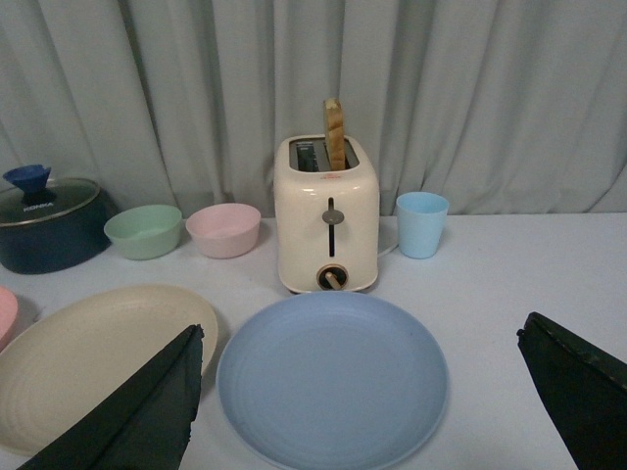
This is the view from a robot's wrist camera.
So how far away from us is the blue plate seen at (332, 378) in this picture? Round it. Close to 0.40 m.
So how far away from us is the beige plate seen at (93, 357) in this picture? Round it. Close to 0.43 m.
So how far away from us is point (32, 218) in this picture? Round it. Close to 0.53 m.
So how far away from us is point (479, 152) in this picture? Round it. Close to 0.63 m.
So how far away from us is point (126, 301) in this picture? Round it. Close to 0.50 m.
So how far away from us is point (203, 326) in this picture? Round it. Close to 0.45 m.
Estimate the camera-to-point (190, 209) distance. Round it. It's 0.70 m away.
